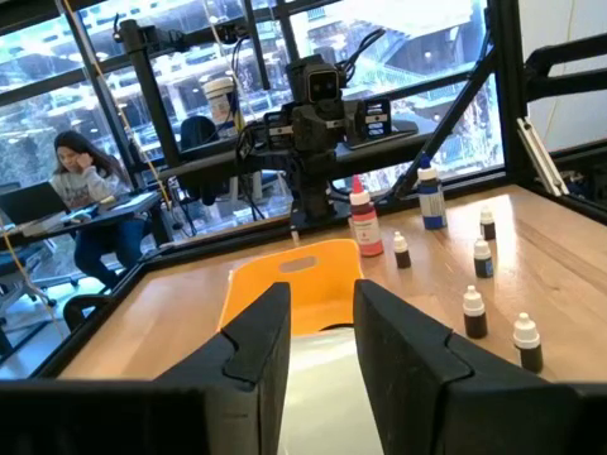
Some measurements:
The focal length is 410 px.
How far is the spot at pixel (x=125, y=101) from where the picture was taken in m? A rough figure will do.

3.3 m

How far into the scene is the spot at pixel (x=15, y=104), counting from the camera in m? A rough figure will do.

3.1 m

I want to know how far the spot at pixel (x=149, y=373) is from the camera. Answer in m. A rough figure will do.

0.5 m

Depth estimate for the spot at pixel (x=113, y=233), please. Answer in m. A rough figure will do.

2.9 m

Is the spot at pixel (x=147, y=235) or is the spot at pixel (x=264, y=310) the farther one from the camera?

The spot at pixel (x=147, y=235)

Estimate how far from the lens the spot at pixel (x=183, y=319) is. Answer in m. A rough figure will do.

0.6 m

